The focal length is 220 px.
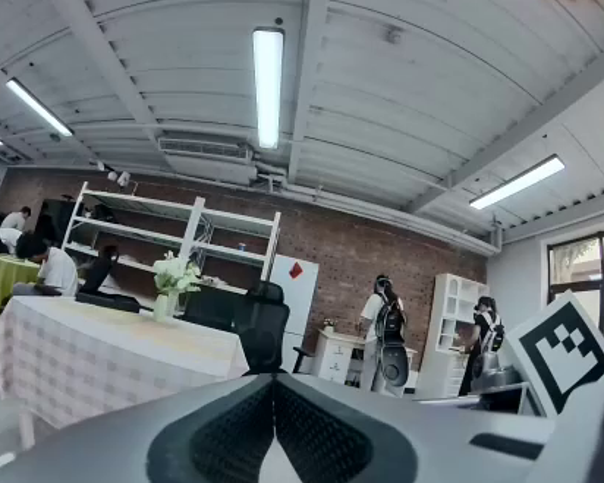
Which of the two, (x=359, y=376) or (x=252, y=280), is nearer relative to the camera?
(x=359, y=376)

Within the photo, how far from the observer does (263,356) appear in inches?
64.03

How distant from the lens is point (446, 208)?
10.666 ft

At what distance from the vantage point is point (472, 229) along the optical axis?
3563 mm

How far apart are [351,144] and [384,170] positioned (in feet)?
2.11

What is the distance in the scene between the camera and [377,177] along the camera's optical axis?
10.063 feet

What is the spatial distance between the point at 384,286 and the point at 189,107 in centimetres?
298.6

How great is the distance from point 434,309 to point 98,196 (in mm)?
5355

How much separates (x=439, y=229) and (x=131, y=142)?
500.1cm

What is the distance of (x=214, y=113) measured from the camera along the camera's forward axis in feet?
7.65

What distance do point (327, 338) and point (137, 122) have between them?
3.52 meters

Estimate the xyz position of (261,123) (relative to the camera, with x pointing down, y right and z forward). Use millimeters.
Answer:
(-1086, -342, 1906)

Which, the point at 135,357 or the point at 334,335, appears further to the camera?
the point at 334,335

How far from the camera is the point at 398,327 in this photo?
84.07 inches

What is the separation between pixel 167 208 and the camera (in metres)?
2.62

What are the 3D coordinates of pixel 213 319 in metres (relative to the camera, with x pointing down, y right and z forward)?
(0.750, -0.846, 1.922)

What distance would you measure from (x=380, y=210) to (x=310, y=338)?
6.682 ft

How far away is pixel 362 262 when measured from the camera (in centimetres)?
328.3

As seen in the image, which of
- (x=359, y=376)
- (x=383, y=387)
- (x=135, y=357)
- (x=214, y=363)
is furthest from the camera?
(x=359, y=376)

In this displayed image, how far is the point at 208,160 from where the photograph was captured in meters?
2.77

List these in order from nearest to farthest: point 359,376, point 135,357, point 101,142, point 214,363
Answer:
point 135,357 → point 214,363 → point 359,376 → point 101,142

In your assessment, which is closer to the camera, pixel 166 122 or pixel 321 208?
pixel 166 122

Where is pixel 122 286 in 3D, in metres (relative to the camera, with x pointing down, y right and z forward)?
(0.619, -2.691, 2.641)
